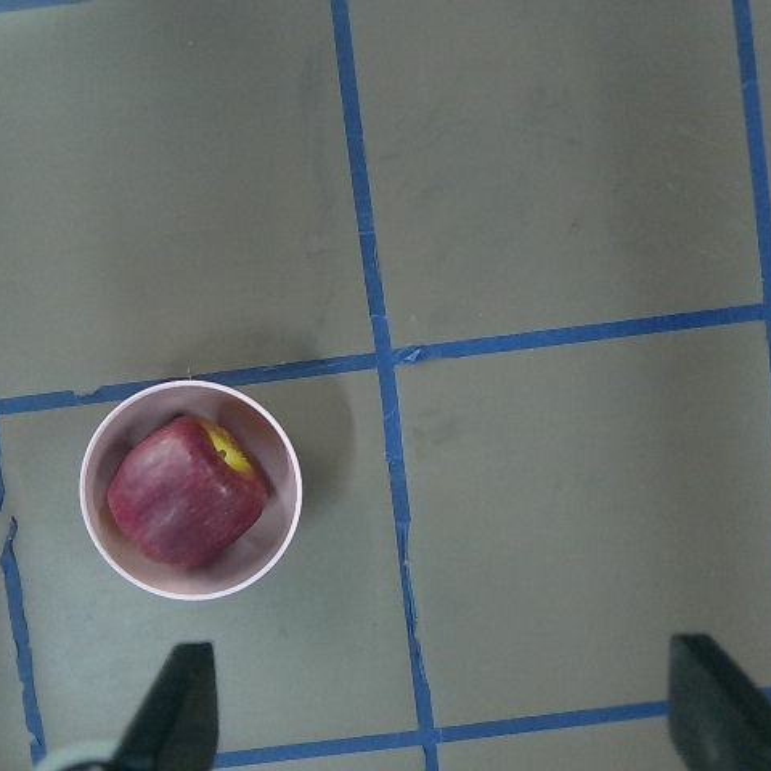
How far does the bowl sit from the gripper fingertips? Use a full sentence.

The bowl sits 282 mm from the gripper's fingertips.

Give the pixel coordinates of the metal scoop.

I can't tell, because I don't see any metal scoop.

